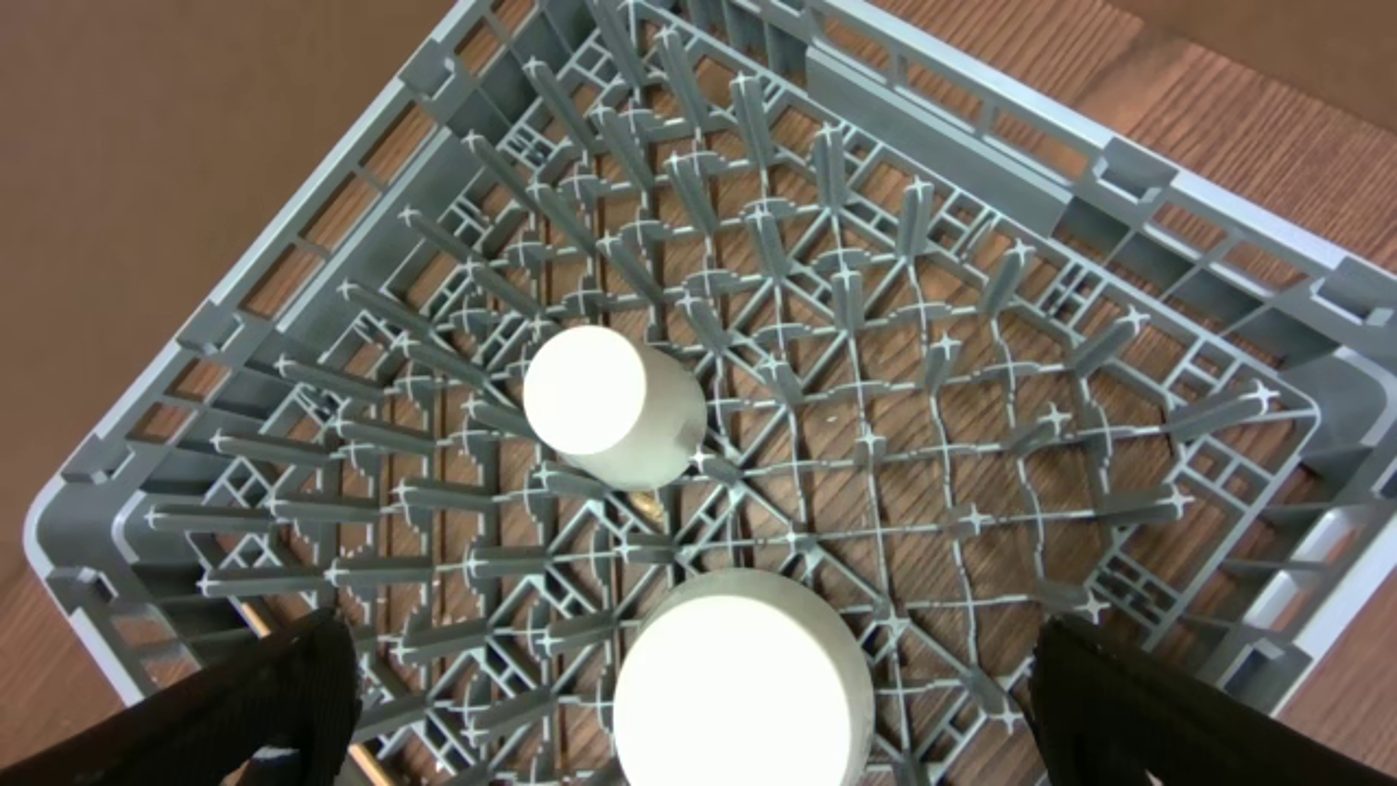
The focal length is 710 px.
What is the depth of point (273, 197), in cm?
47.9
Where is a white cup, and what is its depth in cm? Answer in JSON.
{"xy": [614, 396], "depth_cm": 30.4}
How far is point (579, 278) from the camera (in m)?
0.45
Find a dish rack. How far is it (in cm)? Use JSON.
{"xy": [1040, 361], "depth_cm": 36.9}
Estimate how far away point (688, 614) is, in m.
0.30
